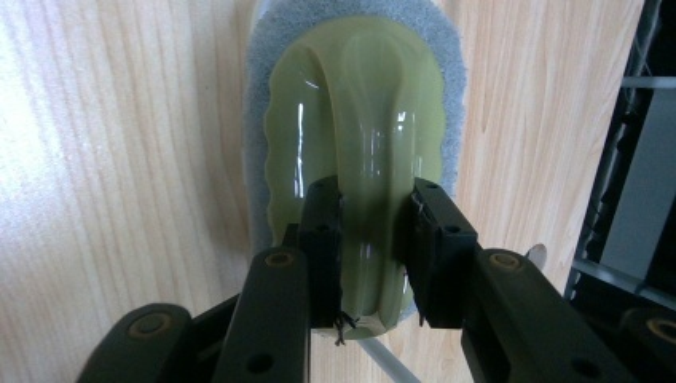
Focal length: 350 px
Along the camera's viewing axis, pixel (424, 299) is eight centimetres out.
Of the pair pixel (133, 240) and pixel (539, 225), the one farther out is pixel (539, 225).
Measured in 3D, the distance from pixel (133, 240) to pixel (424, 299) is twelve centimetres.
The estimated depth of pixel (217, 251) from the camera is sixteen centimetres.
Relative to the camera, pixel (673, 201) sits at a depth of one hundred fifty-nine centimetres.
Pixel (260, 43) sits eleven centimetres from the camera.
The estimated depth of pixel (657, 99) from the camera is one hundred sixty-seven centimetres.
